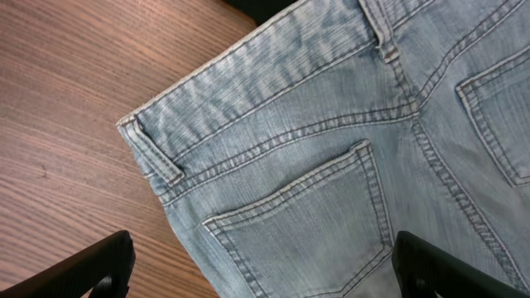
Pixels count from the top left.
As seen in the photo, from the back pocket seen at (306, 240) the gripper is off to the left.
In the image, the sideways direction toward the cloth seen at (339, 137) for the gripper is right.
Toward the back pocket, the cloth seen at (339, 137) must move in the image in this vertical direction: down.
